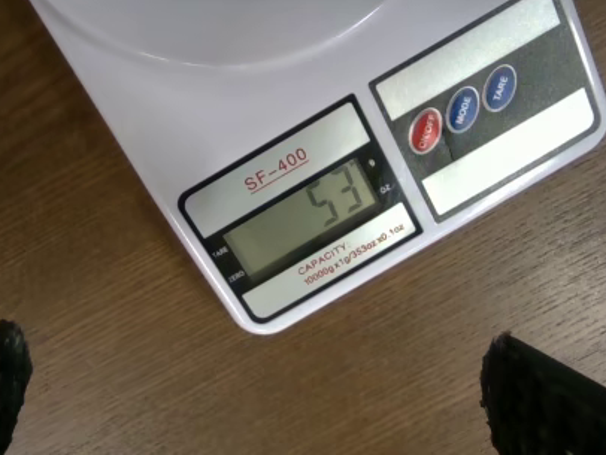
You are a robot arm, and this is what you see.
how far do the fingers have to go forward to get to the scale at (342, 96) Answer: 8.4 cm.
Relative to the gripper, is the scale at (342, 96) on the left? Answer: No.
